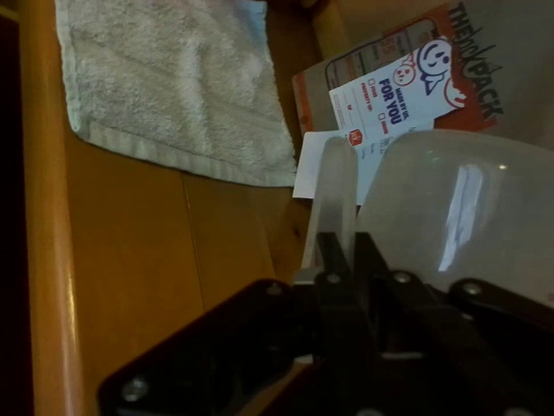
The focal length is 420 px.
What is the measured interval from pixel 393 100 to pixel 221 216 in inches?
8.17

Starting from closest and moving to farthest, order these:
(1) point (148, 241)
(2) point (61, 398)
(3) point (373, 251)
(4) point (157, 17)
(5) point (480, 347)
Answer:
(5) point (480, 347) < (3) point (373, 251) < (2) point (61, 398) < (1) point (148, 241) < (4) point (157, 17)

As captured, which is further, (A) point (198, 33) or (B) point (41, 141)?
(A) point (198, 33)

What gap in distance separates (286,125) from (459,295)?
326mm

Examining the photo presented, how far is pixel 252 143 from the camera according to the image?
0.36 metres

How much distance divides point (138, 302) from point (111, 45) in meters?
0.17

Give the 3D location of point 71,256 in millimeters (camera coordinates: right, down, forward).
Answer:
(-100, 23, 203)

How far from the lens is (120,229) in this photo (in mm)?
229

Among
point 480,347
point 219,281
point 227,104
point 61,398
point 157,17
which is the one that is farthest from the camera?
point 227,104

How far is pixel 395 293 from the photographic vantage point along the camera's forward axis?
12.2cm

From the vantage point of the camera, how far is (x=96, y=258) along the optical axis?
21.2 cm

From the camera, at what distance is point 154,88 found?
28.6 centimetres

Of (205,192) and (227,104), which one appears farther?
(227,104)

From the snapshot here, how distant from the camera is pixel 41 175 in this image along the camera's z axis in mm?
219

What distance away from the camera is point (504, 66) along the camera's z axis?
1.174 ft

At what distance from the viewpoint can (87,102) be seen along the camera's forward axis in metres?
0.24

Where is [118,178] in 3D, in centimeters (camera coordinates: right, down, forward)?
(-9.1, -1.7, 24.2)

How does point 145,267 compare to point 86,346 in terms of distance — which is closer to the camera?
point 86,346

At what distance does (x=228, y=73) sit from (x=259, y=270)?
0.585 feet

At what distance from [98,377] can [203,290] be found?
3.16 inches

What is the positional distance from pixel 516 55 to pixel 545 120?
5.9cm

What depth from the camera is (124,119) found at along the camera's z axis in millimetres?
256

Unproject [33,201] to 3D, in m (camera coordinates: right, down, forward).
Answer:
(-0.127, -0.003, 0.218)
